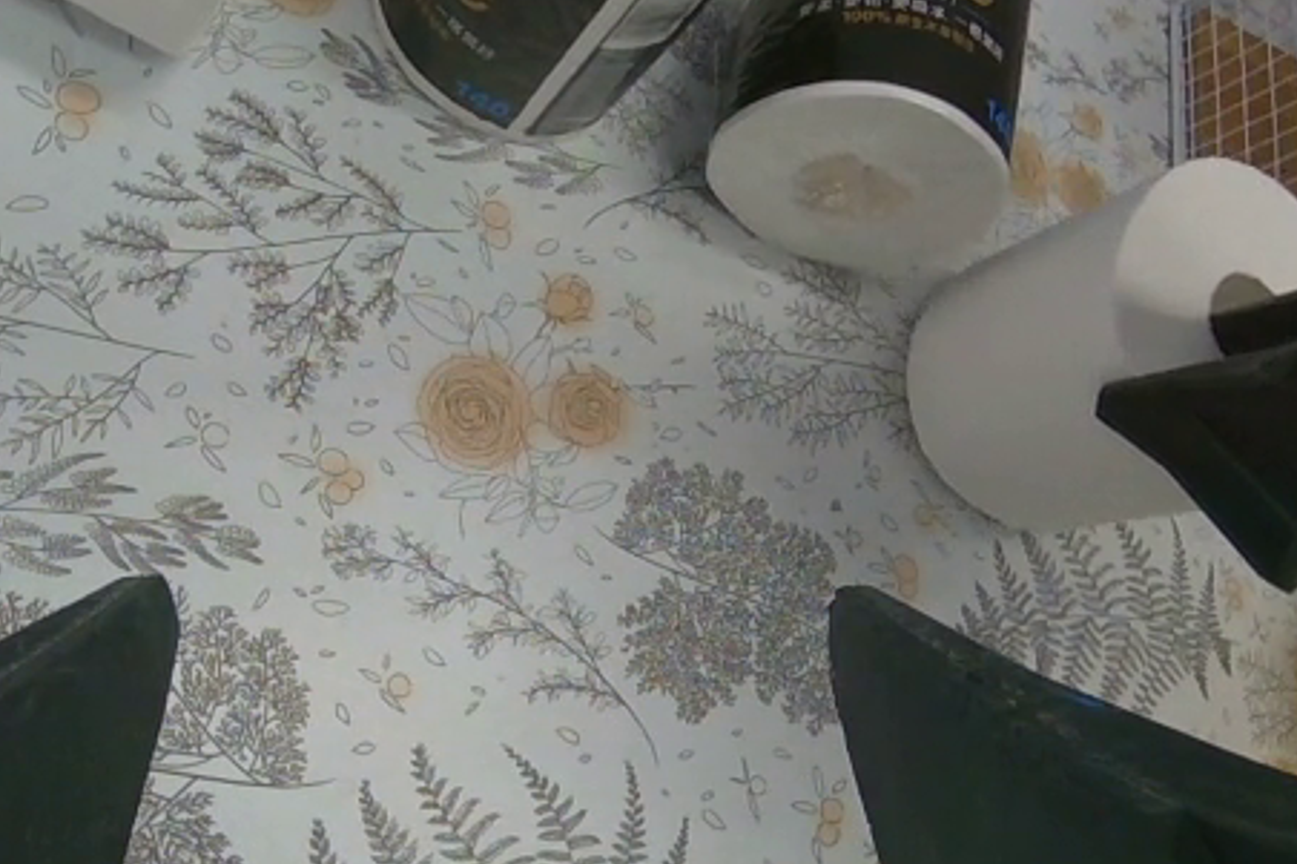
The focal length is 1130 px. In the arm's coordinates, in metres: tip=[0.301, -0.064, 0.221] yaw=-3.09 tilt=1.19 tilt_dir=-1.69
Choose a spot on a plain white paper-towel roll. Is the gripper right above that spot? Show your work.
Plain white paper-towel roll: pixel (1100, 299)
Going straight down, the gripper lands at: (229, 708)
Error right in the picture: about 0.235 m
Error up in the picture: about 0.124 m
Picture right, in the arm's axes = (cos(yaw), sin(yaw)) = (cos(-3.09), sin(-3.09)) = (-0.999, -0.052)
Picture up, in the arm's axes = (-sin(yaw), cos(yaw)) = (0.052, -0.999)
Move = error right * picture right + error up * picture up = 0.235 * (-0.999, -0.052) + 0.124 * (0.052, -0.999) = (-0.228, -0.136) m
Target = tip + move = (0.301, -0.064) + (-0.228, -0.136) = (0.073, -0.200) m
Distance to move = sqrt((-0.228)^2 + (-0.136)^2) = 0.265 m
Lined up (within 0.02 m)? 0.265 >= 0.02, so no
